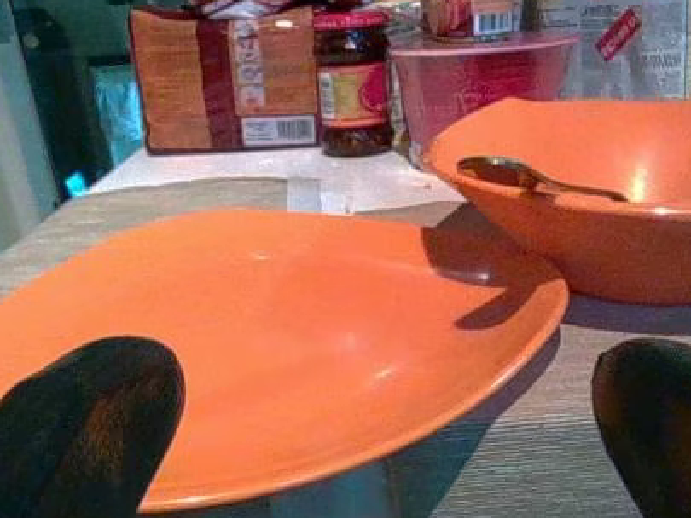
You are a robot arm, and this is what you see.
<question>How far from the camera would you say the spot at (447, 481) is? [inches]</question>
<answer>8.3 in.</answer>
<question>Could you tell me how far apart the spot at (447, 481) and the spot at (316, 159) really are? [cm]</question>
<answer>38.2 cm.</answer>
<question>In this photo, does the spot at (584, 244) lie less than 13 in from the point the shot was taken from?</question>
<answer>Yes.</answer>
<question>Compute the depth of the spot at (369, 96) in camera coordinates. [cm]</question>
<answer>53.8 cm.</answer>
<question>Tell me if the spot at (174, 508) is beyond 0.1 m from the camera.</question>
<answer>Yes.</answer>
